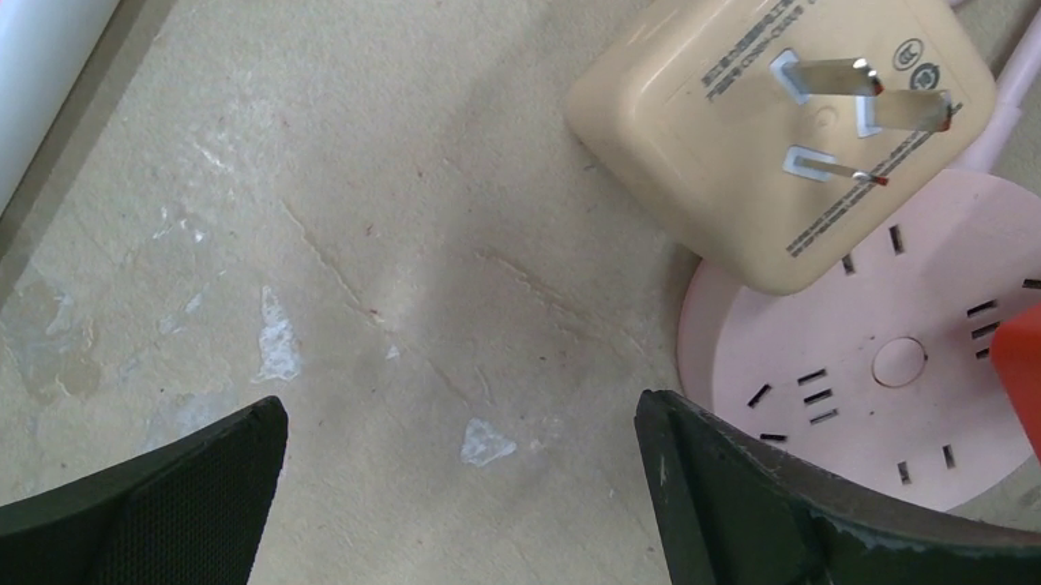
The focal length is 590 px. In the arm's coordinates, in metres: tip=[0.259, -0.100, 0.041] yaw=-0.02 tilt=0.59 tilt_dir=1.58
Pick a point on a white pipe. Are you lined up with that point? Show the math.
White pipe: pixel (25, 19)
Where the gripper would land: (477, 358)
Offset right in the picture ≈ -0.098 m
Offset up in the picture ≈ 0.089 m
Picture right, in the arm's axes = (cos(yaw), sin(yaw)) = (cos(-0.02), sin(-0.02)) = (1.000, -0.020)
Picture up, in the arm's axes = (-sin(yaw), cos(yaw)) = (0.020, 1.000)
Move = offset right × picture right + offset up × picture up = -0.098 × (1.000, -0.020) + 0.089 × (0.020, 1.000) = (-0.096, 0.091) m
Target = tip + move = (0.259, -0.100) + (-0.096, 0.091) = (0.163, -0.009) m
Distance to move = √((-0.096)² + 0.091²) = 0.132 m
Lined up (within 0.02 m)? 0.132 ≥ 0.02, so no
